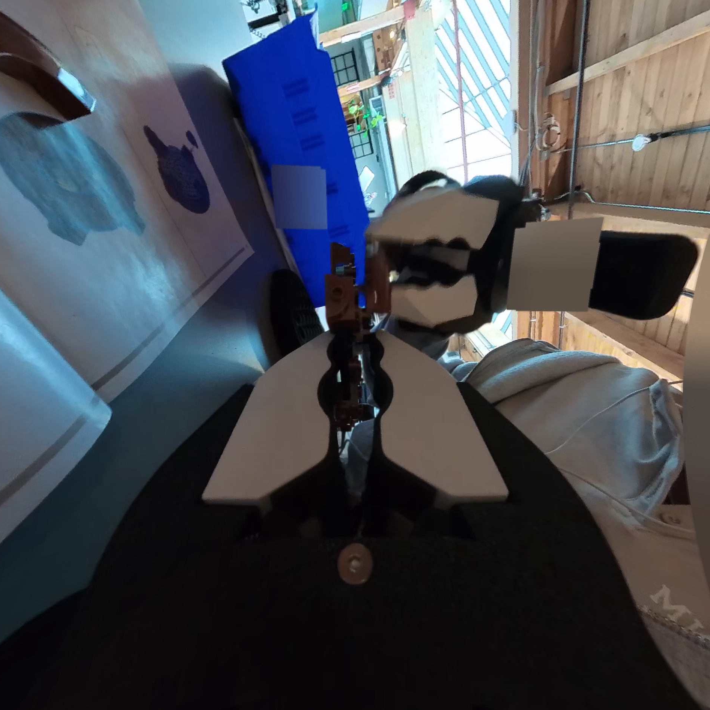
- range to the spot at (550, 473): 6.8 centimeters
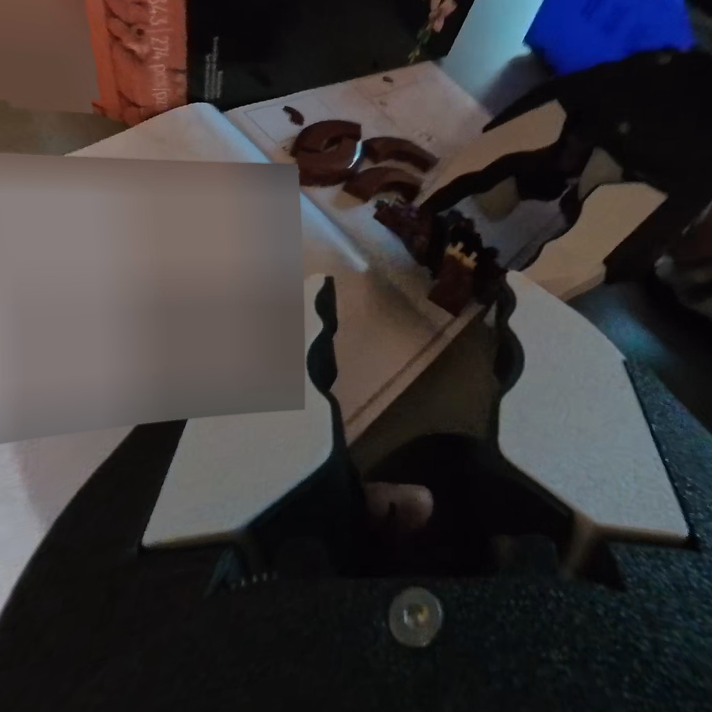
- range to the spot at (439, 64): 33.5 centimeters
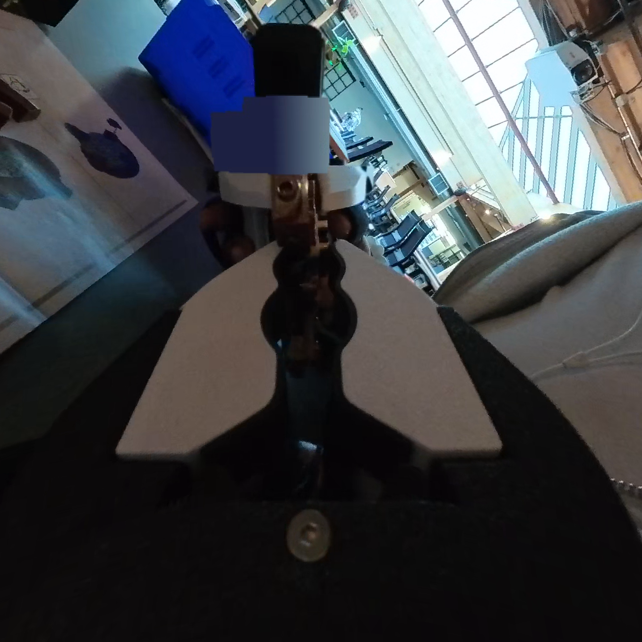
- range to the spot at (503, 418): 7.2 centimeters
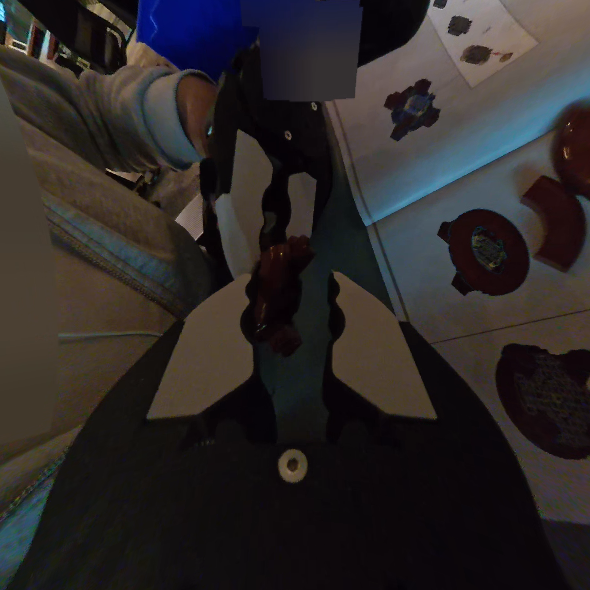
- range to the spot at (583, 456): 12.3 centimeters
